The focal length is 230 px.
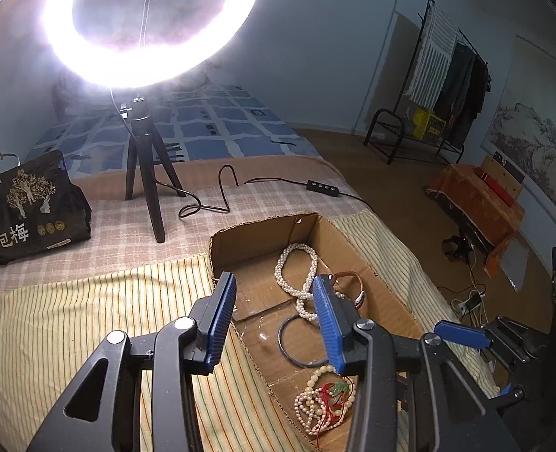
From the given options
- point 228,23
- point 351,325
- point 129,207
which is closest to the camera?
point 351,325

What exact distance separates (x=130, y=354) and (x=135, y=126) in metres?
0.284

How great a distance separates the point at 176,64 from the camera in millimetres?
204

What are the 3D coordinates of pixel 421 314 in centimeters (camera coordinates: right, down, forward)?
(23.0, 14.3, 30.4)

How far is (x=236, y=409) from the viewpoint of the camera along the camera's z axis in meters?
0.177

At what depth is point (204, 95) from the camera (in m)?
0.991

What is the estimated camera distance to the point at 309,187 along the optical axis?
0.487 meters

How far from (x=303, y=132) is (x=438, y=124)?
4.381 ft

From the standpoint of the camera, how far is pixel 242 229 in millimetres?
279

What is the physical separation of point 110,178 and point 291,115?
5.250 ft

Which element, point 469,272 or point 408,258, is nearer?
point 408,258

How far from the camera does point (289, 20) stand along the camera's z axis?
1.119 m

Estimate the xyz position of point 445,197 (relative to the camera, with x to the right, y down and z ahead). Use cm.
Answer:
(117.4, -19.0, 132.4)

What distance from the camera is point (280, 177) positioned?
499 millimetres

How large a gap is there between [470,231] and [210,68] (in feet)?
5.832

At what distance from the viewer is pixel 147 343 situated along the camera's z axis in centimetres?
6.7

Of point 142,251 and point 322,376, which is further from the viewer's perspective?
point 142,251
